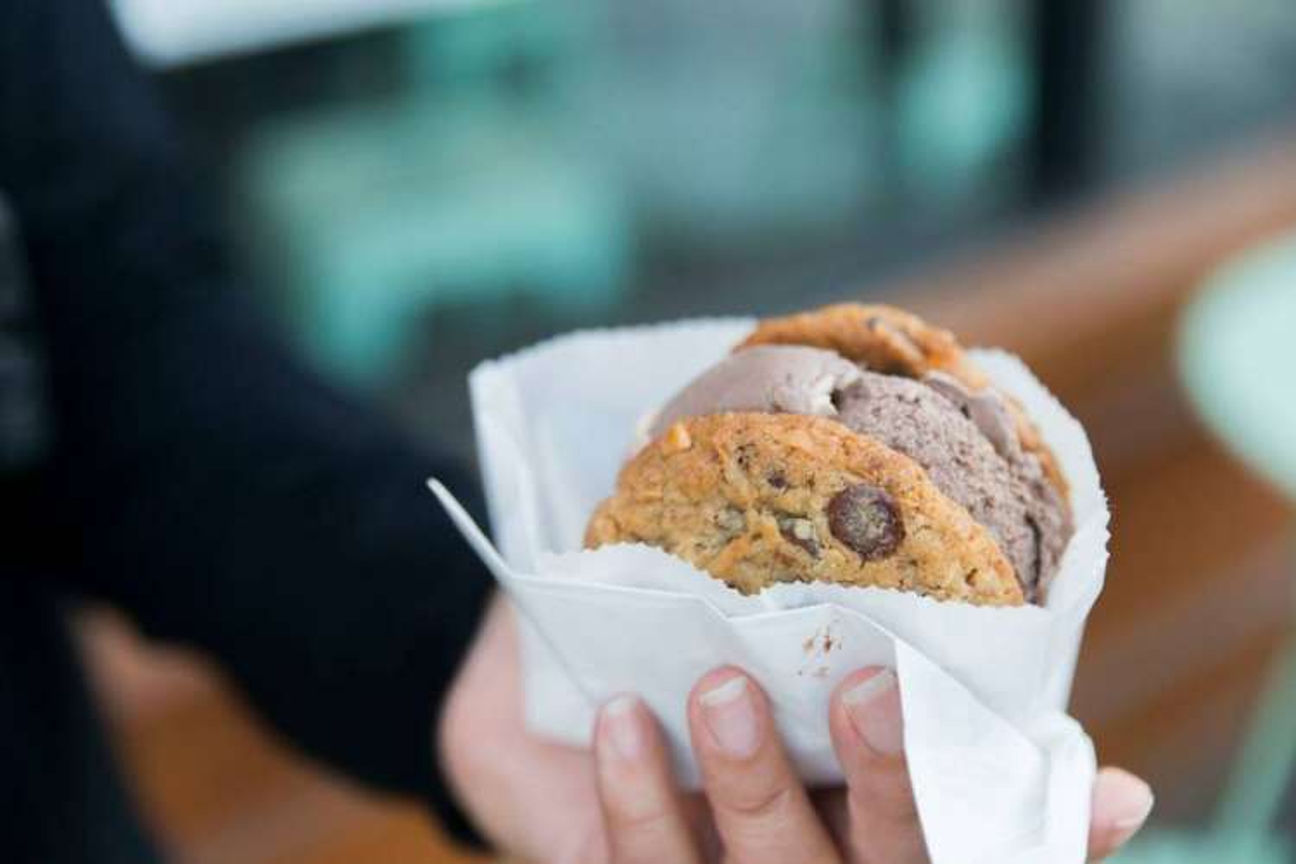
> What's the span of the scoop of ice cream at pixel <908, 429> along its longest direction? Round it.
3 inches.
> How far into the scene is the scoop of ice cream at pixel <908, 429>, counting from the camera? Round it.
19 inches.
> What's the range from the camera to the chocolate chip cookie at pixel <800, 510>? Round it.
18 inches.
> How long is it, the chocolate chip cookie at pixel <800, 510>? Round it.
3 inches.
